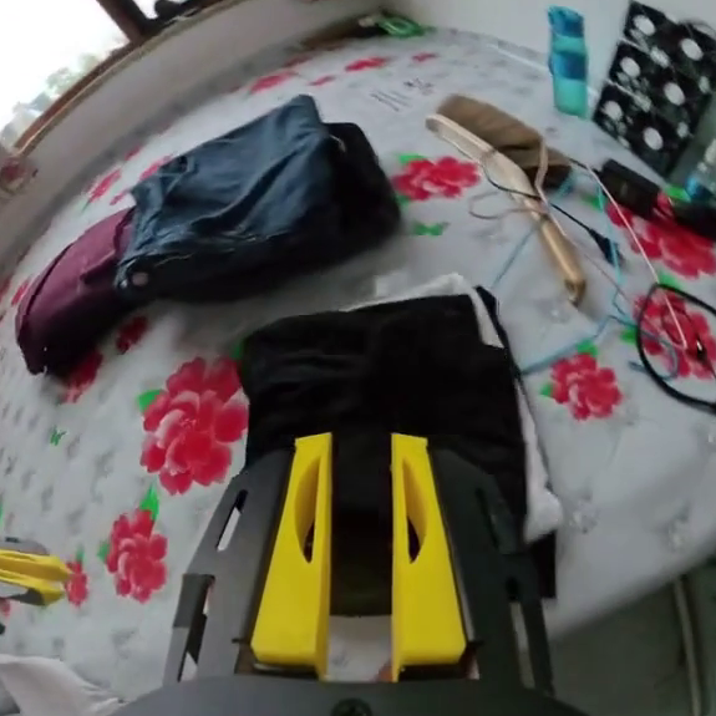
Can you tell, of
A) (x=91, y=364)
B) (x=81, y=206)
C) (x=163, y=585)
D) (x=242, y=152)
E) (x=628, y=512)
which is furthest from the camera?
(x=81, y=206)

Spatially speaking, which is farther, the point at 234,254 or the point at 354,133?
the point at 354,133

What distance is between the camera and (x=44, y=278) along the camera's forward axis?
67.8 cm

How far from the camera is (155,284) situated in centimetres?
49.9

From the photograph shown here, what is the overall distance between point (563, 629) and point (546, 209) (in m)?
0.556

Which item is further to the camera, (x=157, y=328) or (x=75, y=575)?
(x=157, y=328)

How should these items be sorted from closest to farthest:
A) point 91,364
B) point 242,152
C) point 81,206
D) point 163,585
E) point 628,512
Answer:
point 628,512 < point 163,585 < point 242,152 < point 91,364 < point 81,206

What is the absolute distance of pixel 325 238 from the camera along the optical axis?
0.469 m

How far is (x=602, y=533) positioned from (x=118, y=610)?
691 mm

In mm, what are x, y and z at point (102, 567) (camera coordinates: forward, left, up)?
(412, 434, -324)

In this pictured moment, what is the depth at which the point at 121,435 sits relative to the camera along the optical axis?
0.534 meters

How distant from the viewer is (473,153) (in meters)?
0.621

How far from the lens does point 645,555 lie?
0.268m

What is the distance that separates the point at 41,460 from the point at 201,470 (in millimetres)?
518

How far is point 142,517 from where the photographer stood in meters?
0.441

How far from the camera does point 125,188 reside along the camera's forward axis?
3.770 ft

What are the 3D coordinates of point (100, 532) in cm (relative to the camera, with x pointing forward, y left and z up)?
(44.7, 45.1, -27.5)

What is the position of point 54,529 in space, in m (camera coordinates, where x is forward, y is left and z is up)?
(0.476, 0.619, -0.304)

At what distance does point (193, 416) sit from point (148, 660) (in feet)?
1.277

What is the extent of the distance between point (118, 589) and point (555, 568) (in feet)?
2.052

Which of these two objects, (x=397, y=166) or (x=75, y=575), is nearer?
(x=75, y=575)

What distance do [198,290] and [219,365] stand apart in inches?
6.71

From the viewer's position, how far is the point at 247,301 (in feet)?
1.935
